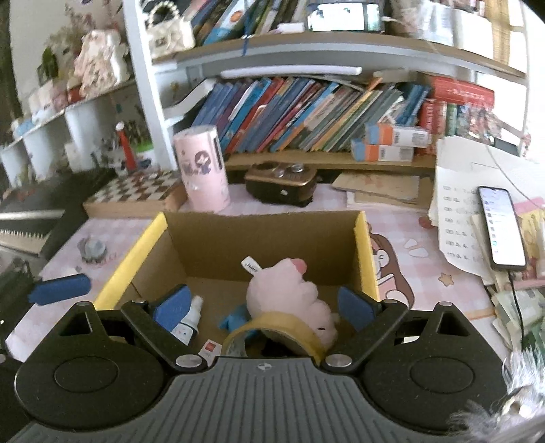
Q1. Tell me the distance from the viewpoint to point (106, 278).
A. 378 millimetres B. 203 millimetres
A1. A

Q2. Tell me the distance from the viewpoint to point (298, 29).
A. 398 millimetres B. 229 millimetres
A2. A

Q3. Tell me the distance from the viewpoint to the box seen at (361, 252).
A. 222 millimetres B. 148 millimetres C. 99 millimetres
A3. A

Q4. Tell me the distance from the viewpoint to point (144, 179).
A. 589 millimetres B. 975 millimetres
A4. A

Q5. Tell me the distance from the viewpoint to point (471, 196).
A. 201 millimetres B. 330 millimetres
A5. B

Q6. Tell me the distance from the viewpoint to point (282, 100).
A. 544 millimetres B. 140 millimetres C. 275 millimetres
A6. A

